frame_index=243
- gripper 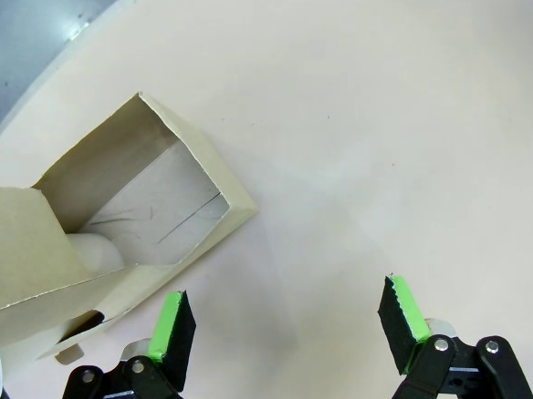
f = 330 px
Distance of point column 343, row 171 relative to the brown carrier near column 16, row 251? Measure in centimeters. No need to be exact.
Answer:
21 centimetres.
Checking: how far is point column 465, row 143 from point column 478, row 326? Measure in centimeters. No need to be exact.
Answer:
14 centimetres.
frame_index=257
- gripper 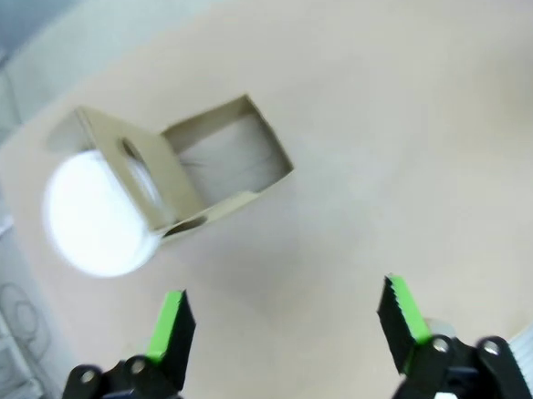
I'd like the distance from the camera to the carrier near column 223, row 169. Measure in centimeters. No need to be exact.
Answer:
38 centimetres.
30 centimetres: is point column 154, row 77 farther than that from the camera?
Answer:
Yes.
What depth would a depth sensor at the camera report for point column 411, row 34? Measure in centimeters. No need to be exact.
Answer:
36 centimetres.
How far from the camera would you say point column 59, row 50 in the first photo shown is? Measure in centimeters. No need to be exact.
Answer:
132 centimetres.
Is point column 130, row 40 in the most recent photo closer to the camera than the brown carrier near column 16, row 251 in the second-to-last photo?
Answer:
No.
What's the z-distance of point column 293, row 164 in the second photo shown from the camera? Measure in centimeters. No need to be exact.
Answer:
37 centimetres.
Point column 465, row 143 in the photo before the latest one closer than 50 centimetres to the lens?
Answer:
Yes.
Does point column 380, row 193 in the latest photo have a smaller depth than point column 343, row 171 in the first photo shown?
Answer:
No.
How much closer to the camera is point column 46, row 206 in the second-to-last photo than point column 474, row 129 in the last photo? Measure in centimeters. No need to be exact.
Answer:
20 centimetres.
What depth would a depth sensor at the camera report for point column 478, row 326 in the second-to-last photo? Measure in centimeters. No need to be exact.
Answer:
21 centimetres.
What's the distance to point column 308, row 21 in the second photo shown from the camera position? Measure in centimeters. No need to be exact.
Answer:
37 centimetres.
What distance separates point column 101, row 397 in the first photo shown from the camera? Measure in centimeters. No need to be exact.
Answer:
8 centimetres.
